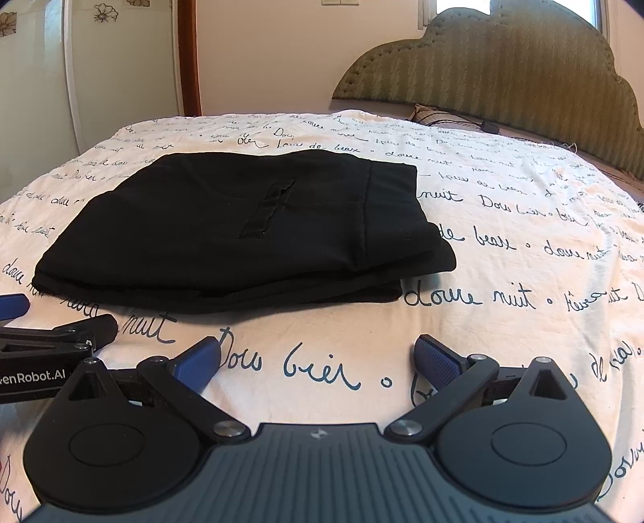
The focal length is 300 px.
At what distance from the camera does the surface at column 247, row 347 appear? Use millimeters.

142

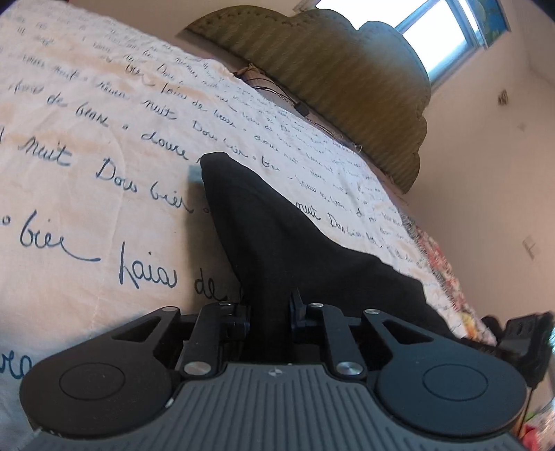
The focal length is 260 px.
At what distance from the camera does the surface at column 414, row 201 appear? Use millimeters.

1989

